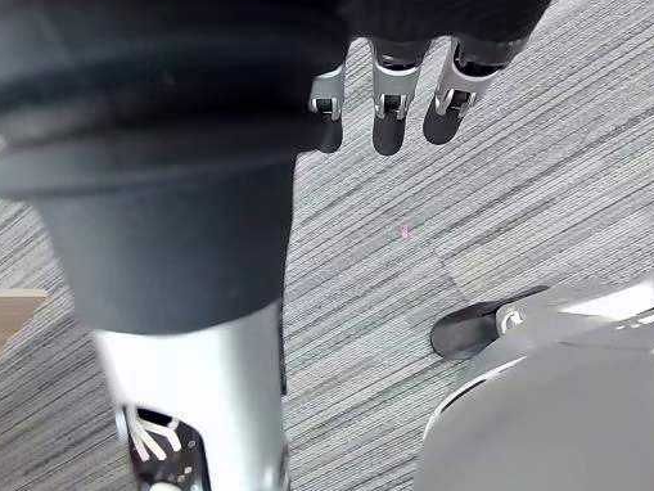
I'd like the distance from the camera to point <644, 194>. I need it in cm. 51.4cm
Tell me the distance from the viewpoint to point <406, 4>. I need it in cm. 6.7cm
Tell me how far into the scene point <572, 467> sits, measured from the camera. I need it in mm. 102mm
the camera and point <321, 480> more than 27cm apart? Yes
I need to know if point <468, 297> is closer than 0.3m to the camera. No
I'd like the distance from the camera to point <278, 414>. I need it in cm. 6.2cm
